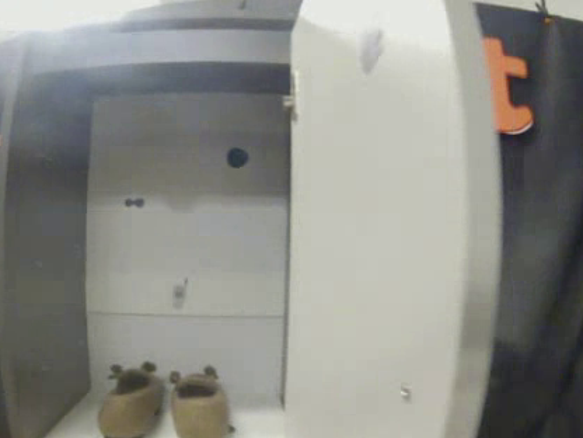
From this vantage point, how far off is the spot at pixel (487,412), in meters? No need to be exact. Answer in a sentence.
In camera coordinates, the spot at pixel (487,412) has a depth of 0.87 meters.
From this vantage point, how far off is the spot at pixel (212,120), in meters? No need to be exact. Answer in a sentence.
In camera coordinates, the spot at pixel (212,120) has a depth of 0.81 meters.
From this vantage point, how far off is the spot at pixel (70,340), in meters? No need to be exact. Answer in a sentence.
In camera coordinates, the spot at pixel (70,340) has a depth of 0.63 meters.
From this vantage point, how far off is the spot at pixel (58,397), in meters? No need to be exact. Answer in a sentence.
In camera coordinates, the spot at pixel (58,397) has a depth of 0.55 meters.
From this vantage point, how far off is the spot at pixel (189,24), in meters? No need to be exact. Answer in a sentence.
In camera coordinates, the spot at pixel (189,24) has a depth of 0.55 meters.
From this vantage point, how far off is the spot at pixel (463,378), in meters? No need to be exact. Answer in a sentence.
In camera coordinates, the spot at pixel (463,378) has a depth of 0.13 meters.
